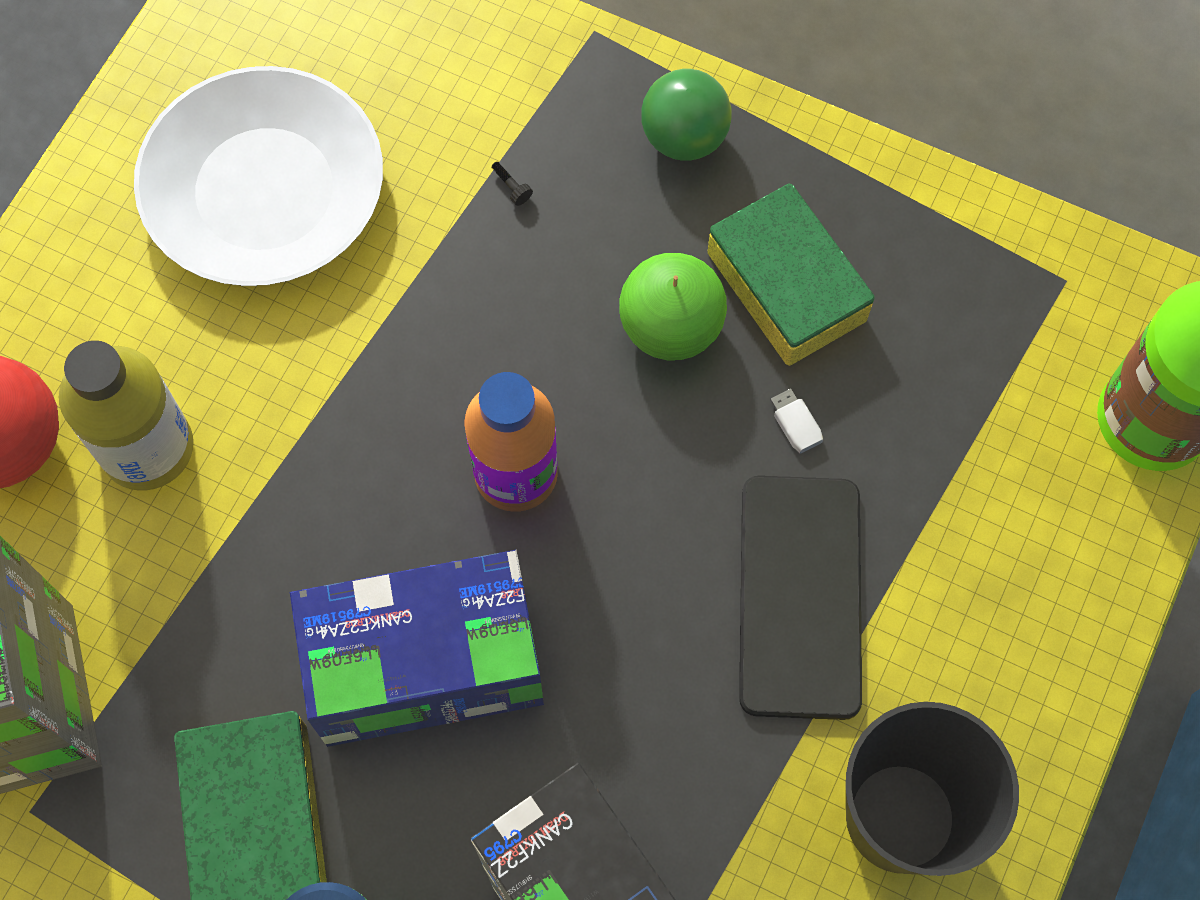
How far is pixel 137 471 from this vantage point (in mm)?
1031

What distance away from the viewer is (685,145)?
110.1 centimetres

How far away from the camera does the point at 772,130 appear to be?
3.763 feet

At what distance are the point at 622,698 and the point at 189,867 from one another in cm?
25.5

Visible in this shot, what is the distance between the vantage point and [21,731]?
89.6 centimetres

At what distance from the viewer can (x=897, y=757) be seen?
986mm

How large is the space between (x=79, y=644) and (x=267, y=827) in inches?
6.54

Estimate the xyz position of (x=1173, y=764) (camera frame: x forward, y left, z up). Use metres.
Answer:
(1.769, -0.569, -0.312)

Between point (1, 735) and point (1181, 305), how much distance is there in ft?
2.150

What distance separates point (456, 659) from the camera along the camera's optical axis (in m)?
0.949

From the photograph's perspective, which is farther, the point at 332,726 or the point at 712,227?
the point at 712,227

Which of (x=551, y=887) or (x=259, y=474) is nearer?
(x=551, y=887)

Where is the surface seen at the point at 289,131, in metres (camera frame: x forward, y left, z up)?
(1.142, 0.199, 0.204)

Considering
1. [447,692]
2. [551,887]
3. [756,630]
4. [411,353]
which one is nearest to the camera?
[551,887]

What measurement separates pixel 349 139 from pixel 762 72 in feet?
1.665

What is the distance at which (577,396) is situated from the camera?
1082 mm

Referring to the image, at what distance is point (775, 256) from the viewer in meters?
1.078
